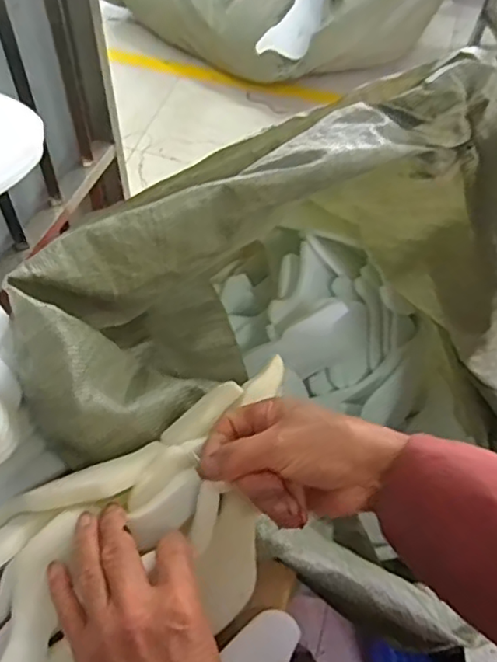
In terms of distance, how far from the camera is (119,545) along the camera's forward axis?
1.218ft

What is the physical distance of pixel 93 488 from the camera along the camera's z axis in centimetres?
42.1

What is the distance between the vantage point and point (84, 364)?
1.403ft

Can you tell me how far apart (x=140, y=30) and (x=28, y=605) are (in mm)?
2086

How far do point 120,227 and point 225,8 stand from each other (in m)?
1.51

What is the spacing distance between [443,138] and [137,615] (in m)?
0.45

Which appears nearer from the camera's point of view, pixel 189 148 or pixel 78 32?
pixel 78 32

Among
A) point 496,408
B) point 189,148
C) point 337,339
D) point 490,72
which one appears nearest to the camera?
point 490,72

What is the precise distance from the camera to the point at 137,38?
6.735 ft

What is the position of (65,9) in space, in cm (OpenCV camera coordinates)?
(-26.8, -47.0, 86.4)

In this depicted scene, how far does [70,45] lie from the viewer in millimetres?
897

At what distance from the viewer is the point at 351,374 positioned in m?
0.89

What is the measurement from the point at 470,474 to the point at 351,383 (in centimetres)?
53.1

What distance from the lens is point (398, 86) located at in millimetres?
555

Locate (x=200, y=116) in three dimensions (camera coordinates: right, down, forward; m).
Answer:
(-0.136, -0.591, 1.664)

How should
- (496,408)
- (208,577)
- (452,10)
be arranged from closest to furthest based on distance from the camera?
(208,577)
(496,408)
(452,10)

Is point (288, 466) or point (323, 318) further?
point (323, 318)

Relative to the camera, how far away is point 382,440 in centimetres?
38.0

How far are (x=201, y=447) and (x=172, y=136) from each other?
1389 mm

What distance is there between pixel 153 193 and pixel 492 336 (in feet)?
1.21

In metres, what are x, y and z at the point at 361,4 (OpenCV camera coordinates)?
(0.272, -0.802, 1.515)

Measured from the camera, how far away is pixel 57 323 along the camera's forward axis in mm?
414

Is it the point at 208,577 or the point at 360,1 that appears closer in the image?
the point at 208,577
